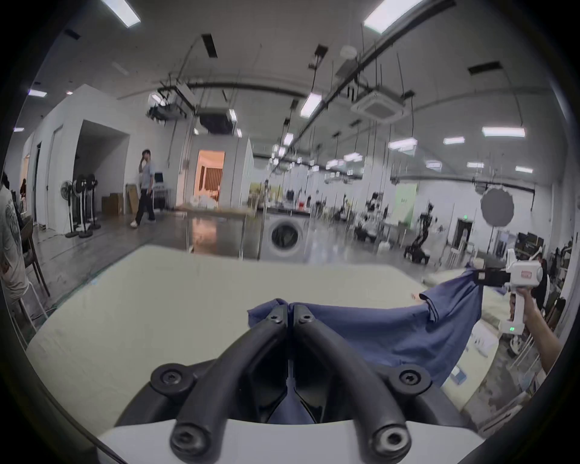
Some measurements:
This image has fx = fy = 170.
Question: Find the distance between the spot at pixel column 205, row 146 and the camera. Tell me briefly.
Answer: The camera is 5.91 meters from the spot at pixel column 205, row 146.

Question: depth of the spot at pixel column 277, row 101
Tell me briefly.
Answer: 6.38 meters from the camera.

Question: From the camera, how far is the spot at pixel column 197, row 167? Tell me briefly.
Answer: Looks like 6.16 meters.

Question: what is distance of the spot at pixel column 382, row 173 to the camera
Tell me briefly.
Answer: Depth: 6.78 meters.

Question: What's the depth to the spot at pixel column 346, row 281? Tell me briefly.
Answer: 1.00 meters from the camera.

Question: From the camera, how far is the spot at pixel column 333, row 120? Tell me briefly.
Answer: 7.56 meters or so.

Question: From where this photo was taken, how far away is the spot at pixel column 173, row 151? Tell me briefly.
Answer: Maybe 5.03 meters.

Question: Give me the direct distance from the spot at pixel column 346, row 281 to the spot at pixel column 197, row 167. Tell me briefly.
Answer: Roughly 7.33 meters.

